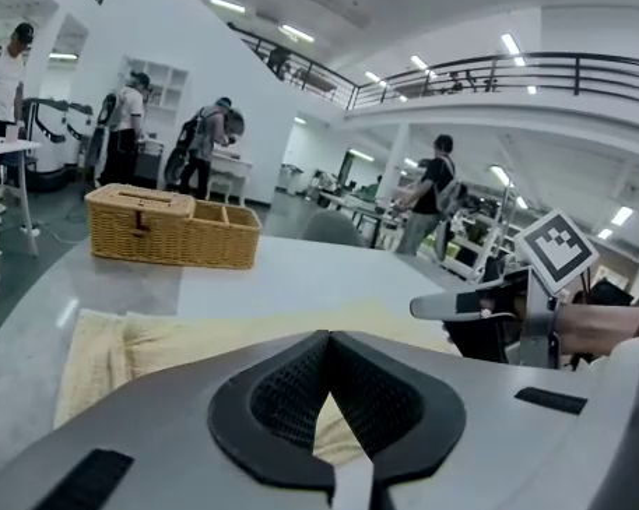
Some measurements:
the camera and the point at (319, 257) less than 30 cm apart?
no

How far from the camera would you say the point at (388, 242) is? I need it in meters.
About 4.407 m.

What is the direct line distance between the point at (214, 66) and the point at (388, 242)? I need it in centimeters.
Around 460.7 cm.

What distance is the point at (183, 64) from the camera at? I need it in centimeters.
About 211.9 cm.

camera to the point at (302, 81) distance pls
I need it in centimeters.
Depth: 439.9 cm.

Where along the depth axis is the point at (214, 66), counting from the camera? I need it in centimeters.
Around 234.4 cm.

